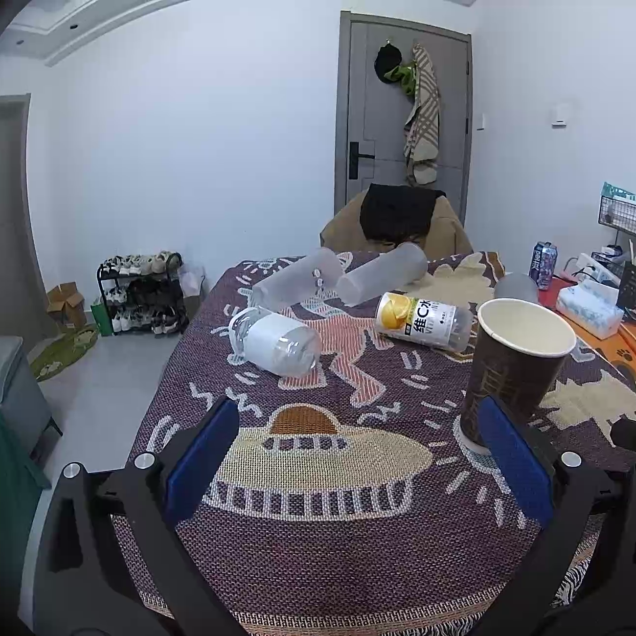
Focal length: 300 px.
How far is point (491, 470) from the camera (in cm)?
23.8
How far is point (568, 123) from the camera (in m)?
0.857
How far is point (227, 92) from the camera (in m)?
1.329
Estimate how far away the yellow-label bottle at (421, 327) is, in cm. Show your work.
Physical size: about 6.1 cm
Edges: (419, 344), (426, 300)
Size in pixels = sqrt((426 - 419)^2 + (344 - 300)^2) = 45 px
Distance = focal length * physical size / size in pixels = 300 * 6.1 / 45 = 40.7 cm
